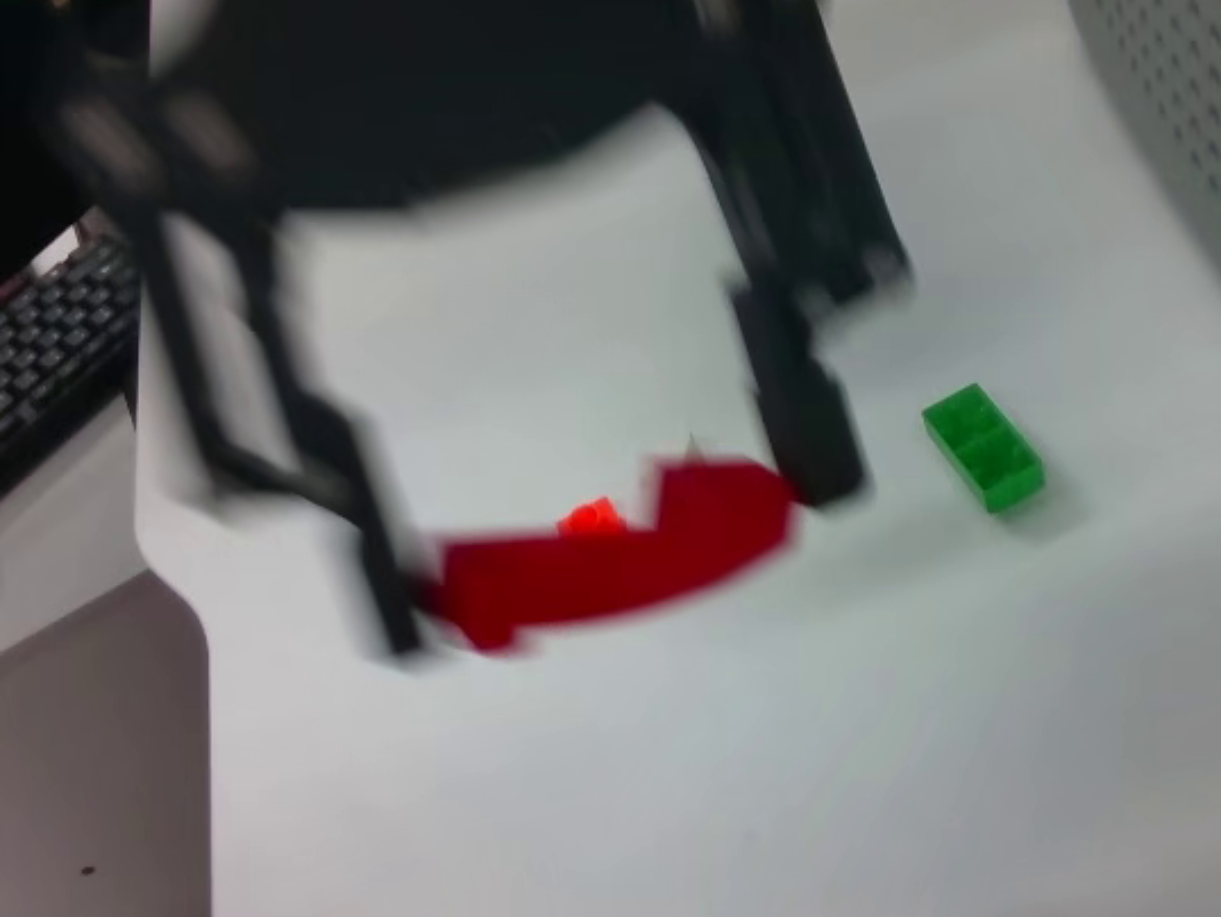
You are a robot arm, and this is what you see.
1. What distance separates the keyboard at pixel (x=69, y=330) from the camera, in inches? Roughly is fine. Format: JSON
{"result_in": 31}
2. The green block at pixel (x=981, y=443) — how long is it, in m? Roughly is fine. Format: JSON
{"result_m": 0.03}
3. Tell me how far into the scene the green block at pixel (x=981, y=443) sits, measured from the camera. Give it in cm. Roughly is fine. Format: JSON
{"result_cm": 33}
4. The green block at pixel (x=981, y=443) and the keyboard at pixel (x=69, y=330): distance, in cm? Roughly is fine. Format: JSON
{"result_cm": 65}
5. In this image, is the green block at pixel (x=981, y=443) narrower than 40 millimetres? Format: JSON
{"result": true}
